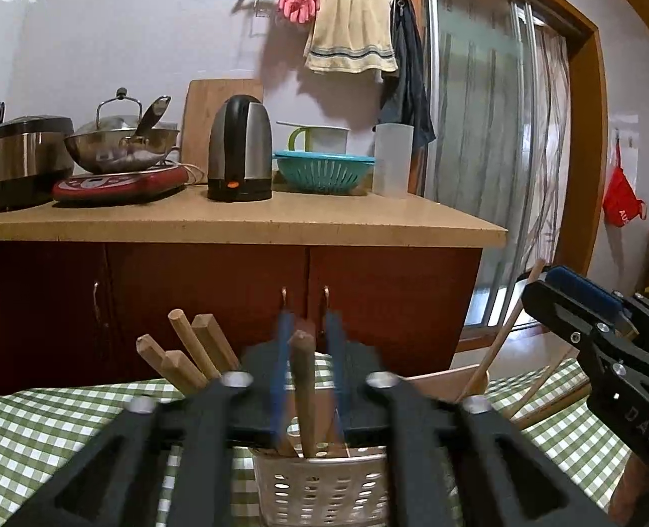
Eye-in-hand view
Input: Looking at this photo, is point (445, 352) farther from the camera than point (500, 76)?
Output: no
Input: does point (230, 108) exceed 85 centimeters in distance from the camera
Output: no
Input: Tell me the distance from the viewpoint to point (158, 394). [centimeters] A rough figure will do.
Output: 35 centimeters
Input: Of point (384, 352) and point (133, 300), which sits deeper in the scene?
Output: point (384, 352)
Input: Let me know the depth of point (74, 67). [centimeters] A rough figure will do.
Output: 68 centimeters
